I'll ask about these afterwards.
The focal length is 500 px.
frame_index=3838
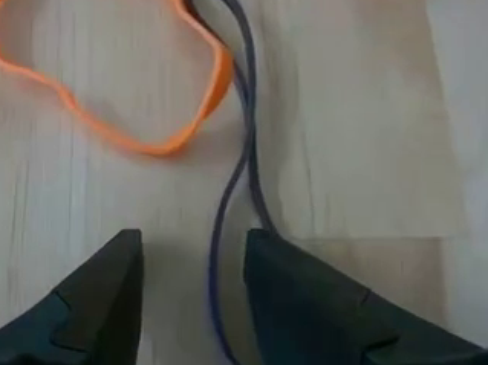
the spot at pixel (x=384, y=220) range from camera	114 mm.
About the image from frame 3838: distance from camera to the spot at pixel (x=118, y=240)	95 mm.
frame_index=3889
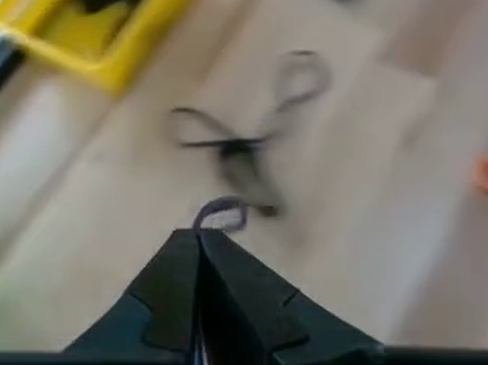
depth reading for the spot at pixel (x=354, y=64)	349 mm.
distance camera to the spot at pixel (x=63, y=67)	367 mm.
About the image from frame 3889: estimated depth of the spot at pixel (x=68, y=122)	348 mm.
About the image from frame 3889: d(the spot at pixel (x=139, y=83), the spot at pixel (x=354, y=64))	149 mm.
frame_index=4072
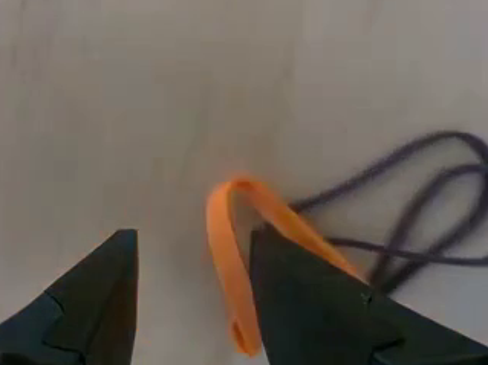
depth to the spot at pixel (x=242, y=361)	132 mm.
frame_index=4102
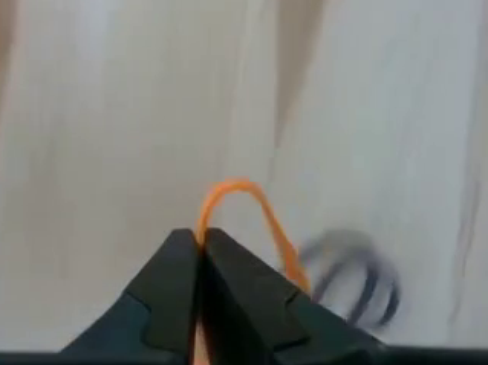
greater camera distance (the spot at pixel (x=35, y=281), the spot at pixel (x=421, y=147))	The spot at pixel (x=421, y=147).
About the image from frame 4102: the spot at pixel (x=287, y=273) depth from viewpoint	173 mm.
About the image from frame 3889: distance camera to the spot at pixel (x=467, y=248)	299 mm.
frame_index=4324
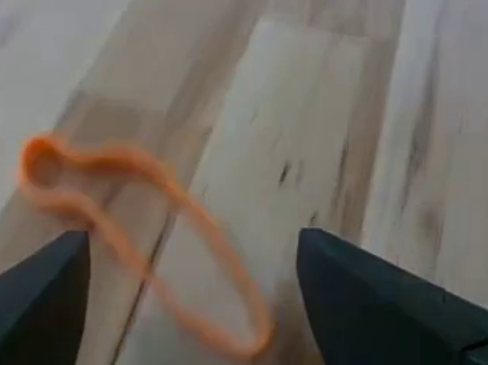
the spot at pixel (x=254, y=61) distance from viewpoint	155 mm.
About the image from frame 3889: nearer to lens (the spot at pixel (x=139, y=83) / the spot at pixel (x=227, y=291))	The spot at pixel (x=227, y=291).
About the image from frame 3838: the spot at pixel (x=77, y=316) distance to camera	64 mm.
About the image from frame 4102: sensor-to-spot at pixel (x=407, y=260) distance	188 mm.
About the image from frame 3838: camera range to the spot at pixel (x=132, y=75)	111 mm.
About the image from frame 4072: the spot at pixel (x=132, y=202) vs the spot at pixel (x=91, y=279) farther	The spot at pixel (x=132, y=202).
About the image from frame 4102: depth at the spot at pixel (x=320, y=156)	175 mm.
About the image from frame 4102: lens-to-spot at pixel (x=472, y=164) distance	195 mm.
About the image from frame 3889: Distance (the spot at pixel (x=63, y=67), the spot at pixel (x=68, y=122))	51 mm.
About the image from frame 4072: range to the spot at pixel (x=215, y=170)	119 mm.
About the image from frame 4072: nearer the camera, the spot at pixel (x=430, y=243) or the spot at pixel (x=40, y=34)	The spot at pixel (x=40, y=34).
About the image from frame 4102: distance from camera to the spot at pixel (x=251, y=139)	167 mm.
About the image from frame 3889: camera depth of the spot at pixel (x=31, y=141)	344 mm.
